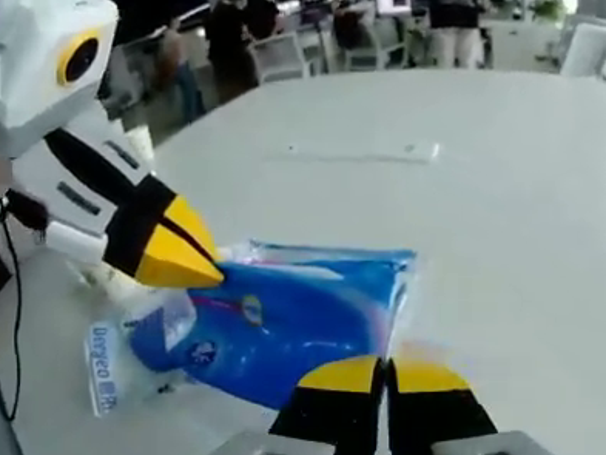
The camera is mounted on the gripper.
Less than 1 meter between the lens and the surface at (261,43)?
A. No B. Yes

A

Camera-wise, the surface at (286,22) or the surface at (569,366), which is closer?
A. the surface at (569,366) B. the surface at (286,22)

A

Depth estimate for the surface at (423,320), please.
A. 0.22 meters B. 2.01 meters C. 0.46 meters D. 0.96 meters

A

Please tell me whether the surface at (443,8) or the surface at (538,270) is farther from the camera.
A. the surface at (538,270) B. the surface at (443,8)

B

